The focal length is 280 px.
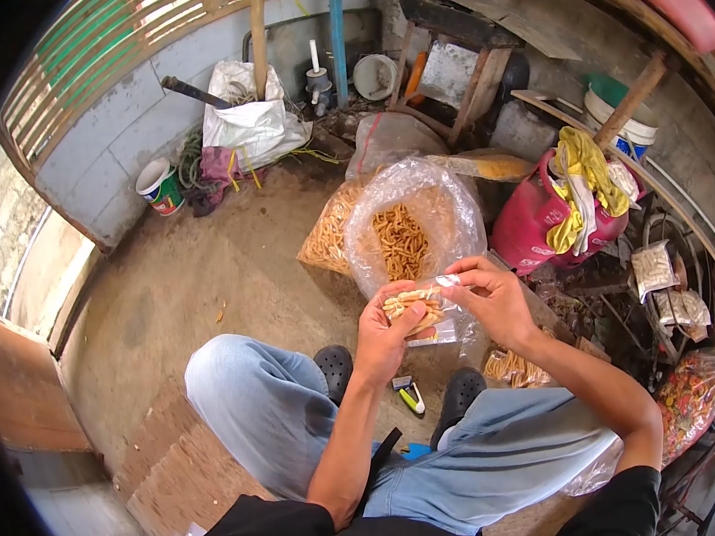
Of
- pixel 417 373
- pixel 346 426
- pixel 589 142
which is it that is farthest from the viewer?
pixel 417 373

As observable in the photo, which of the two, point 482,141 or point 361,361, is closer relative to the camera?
point 361,361

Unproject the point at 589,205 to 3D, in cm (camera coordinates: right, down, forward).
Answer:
(55.6, -16.1, 47.4)

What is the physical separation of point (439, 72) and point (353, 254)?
0.94 metres

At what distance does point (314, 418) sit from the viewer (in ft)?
1.18

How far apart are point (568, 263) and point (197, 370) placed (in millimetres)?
1106

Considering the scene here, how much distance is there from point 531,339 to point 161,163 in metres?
1.25

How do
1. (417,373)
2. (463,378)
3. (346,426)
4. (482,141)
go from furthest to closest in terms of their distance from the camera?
(482,141) > (417,373) > (463,378) > (346,426)

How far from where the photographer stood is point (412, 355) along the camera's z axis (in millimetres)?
731

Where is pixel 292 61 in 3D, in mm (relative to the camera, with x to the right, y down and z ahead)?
(-345, -1005, 1033)

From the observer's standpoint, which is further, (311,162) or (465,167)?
(311,162)

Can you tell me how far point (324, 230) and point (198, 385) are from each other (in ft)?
1.74

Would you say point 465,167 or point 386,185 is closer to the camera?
point 386,185

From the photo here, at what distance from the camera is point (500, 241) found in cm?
78.6

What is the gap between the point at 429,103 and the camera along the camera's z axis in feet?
3.92

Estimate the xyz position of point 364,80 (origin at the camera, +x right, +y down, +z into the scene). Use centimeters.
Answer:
(1.0, -96.7, 117.7)

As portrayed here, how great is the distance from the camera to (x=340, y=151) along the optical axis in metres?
1.03

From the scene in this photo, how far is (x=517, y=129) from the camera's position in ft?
2.82

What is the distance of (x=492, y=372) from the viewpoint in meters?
0.69

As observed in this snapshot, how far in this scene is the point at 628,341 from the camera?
0.69 m

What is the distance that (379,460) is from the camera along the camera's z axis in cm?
41.7

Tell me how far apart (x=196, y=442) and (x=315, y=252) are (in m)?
0.72

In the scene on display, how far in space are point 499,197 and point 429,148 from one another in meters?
0.30
